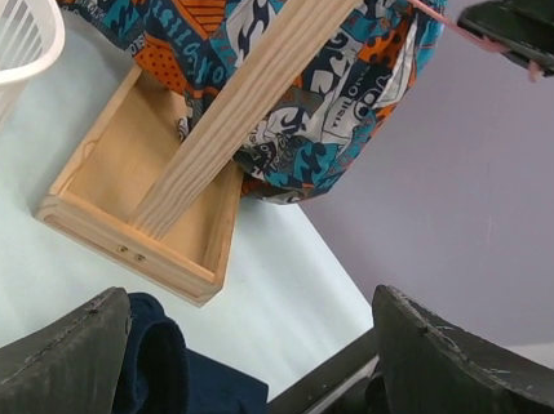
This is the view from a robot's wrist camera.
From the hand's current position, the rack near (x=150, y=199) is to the left.
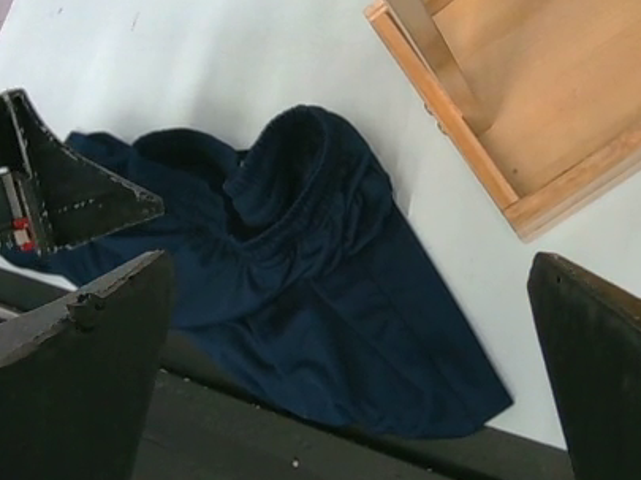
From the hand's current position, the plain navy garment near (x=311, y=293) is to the left.
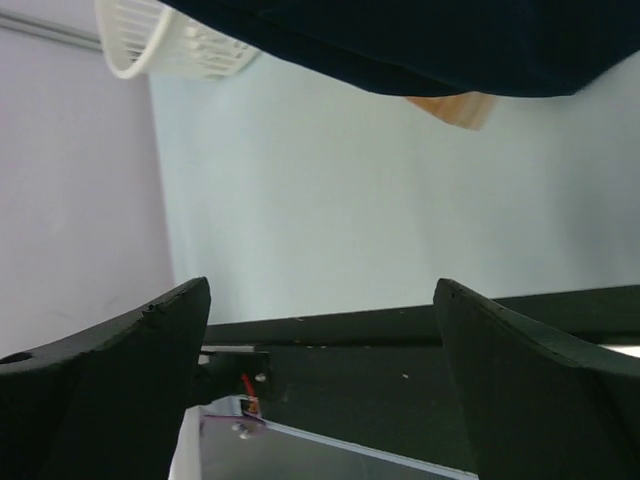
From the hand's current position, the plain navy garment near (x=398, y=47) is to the right.
